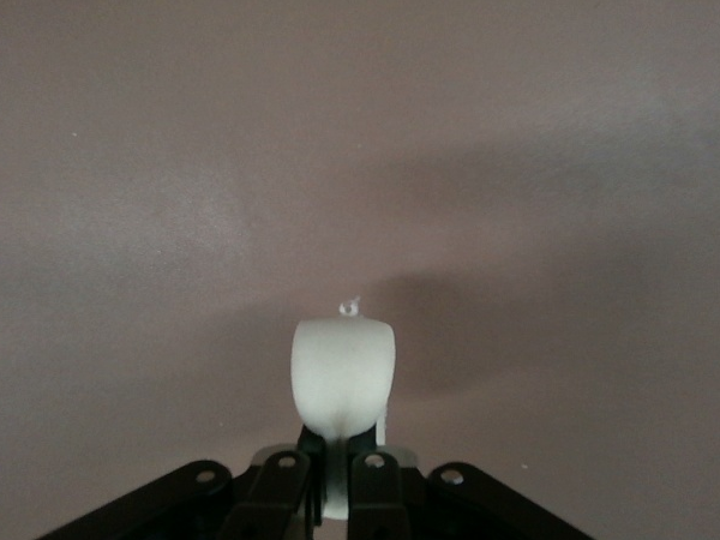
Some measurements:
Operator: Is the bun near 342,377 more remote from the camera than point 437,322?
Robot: No
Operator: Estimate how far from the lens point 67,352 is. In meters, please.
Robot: 0.244 m
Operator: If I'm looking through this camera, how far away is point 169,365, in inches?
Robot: 9.6 in
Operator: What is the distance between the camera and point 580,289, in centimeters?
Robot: 23.4 cm
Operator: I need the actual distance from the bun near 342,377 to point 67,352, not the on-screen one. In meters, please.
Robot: 0.180 m
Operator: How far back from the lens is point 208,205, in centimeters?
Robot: 23.2 cm
